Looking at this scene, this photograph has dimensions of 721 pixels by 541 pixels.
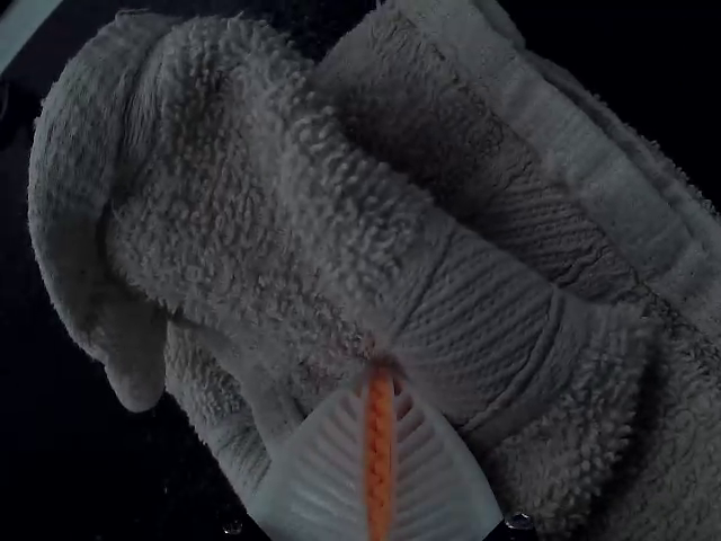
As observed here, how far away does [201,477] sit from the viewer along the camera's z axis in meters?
0.140

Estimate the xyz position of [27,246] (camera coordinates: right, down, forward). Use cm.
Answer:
(-14.3, -1.5, 22.4)

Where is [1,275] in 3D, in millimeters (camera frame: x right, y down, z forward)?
(-164, -3, 232)

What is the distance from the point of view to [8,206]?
25.1 centimetres

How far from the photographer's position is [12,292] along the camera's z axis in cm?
21.9

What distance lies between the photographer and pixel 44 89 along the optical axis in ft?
0.914

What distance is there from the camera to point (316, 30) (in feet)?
0.570

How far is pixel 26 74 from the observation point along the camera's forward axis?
1.019 feet

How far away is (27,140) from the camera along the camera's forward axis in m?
0.265

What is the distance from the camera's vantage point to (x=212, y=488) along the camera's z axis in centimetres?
13.7

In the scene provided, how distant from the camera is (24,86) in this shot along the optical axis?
30.3cm
